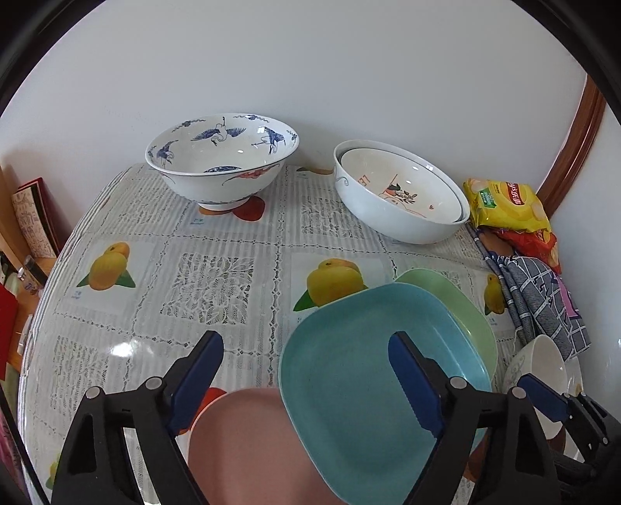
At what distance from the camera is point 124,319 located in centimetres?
16.8

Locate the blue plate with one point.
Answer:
(349, 373)

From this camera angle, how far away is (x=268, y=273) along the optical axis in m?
0.23

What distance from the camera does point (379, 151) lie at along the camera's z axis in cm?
32.9

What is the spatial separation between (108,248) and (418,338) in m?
0.33

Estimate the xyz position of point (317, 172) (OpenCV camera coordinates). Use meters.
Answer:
(0.017, -0.157, 0.360)

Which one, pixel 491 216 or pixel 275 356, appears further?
pixel 491 216

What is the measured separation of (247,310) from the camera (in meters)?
0.20

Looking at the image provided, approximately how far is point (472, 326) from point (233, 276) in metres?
0.25

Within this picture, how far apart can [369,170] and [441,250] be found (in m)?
0.16

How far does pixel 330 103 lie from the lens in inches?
11.61

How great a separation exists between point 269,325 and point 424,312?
0.411ft

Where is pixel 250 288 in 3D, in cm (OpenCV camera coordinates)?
(-5.1, 1.7, 21.3)

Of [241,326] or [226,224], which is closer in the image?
[241,326]

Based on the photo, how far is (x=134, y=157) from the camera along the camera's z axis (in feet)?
1.02

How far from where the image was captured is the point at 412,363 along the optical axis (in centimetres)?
8.6

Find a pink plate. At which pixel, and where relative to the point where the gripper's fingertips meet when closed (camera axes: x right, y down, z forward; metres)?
[248, 439], offset (-0.039, 0.080, -0.001)

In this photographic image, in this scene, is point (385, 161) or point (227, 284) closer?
point (227, 284)

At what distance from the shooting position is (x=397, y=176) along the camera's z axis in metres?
0.34
